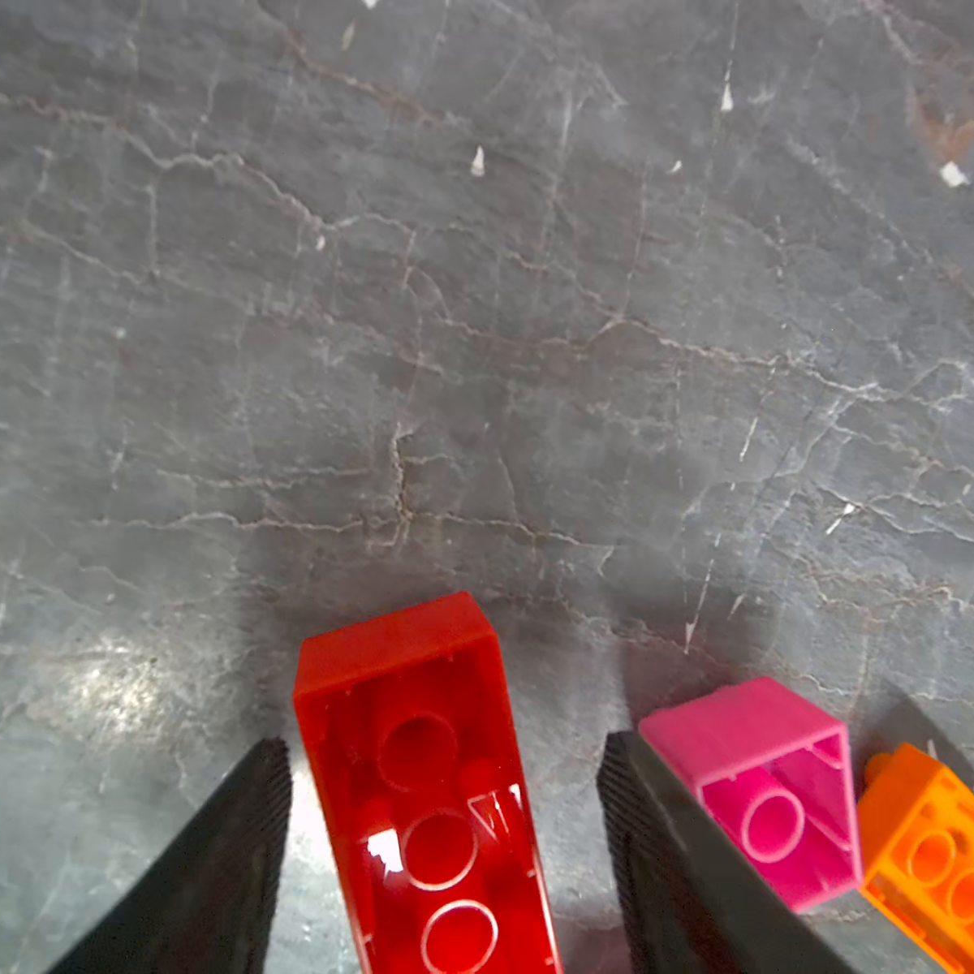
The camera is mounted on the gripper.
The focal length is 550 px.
**from the fingertips, is the pink square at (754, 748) under 2.8 inches away
Answer in JSON.**
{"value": true}

**What's the distance to the orange brick from the camera position? Answer in inches. Answer in JSON.**
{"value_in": 4.8}

**Tell me the sideways distance I'd have to cover to line up with the orange brick. Answer in inches. Answer in JSON. Use signs: + is right.**
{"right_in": 4.5}

**Up or down, and how much, to bring the fingers in line with the orange brick in the wrist camera picture? Answer in inches. Answer in JSON. Count down as positive.**
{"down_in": 1.8}

